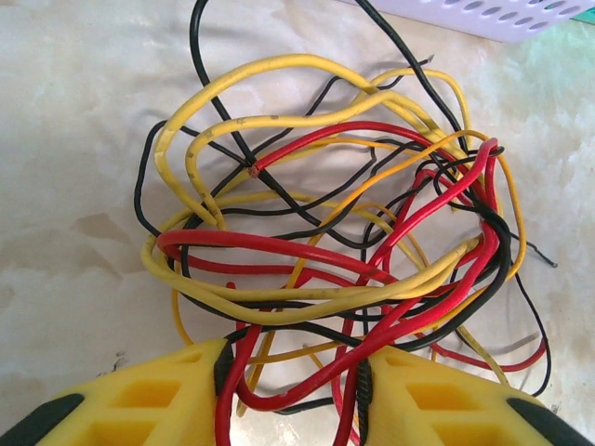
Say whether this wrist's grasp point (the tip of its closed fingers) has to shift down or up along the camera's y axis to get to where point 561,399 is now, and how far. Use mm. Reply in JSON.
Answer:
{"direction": "down", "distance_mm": 71}

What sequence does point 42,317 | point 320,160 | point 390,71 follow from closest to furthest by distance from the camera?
point 42,317, point 320,160, point 390,71

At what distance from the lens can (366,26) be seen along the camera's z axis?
172 mm

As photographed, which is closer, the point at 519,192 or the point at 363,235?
the point at 363,235

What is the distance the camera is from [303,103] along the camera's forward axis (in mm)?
150

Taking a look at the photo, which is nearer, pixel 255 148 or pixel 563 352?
pixel 255 148

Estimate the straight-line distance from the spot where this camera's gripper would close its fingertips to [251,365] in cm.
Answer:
3.9

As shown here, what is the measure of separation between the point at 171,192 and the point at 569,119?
0.941ft

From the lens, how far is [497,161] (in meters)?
0.213

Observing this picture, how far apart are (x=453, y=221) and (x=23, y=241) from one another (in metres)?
0.181

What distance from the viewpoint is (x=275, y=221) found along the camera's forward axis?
13.9cm

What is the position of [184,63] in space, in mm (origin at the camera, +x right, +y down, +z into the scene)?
(-37, -57, 128)

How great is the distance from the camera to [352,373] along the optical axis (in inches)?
3.31

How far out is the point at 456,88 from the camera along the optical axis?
192 millimetres

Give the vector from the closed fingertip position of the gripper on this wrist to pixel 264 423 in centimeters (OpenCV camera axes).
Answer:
(-1.0, 3.6, 3.5)

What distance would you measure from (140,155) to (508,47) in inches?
9.36

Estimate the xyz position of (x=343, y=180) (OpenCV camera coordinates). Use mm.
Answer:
(22, -19, 156)

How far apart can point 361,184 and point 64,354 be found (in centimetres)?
12.4

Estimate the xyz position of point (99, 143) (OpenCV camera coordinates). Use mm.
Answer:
(-59, -25, 112)

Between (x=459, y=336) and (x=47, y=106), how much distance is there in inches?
7.68

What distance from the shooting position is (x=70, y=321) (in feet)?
0.340

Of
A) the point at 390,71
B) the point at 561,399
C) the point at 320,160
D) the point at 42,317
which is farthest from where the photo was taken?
the point at 561,399

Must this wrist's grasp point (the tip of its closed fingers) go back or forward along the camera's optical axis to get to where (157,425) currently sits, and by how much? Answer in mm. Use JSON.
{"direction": "back", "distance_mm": 36}

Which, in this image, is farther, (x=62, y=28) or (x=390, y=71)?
(x=390, y=71)

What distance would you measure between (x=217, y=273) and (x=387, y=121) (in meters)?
0.107

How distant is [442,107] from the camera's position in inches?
7.13

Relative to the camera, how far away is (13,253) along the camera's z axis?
0.099 meters
